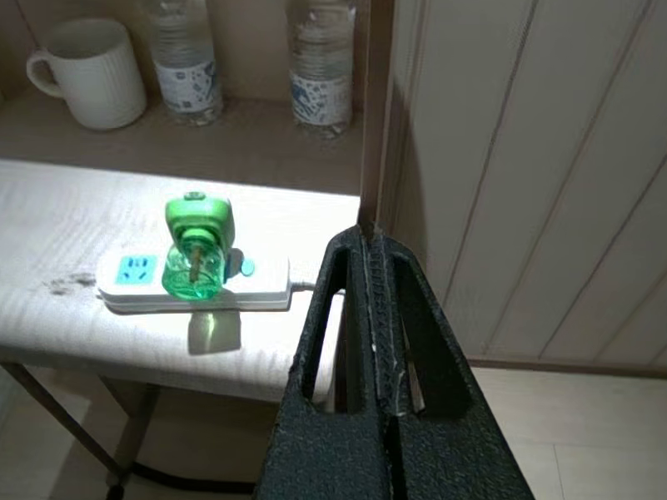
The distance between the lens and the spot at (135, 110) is 641 mm.
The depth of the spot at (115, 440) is 1151 mm.
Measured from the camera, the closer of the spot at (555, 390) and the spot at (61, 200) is the spot at (61, 200).
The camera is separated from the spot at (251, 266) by 459 mm.
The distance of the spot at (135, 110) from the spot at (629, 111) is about 608 mm.
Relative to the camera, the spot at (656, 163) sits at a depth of 744 mm.
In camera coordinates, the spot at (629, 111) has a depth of 687 mm.
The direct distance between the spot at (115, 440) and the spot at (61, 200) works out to 770 mm.
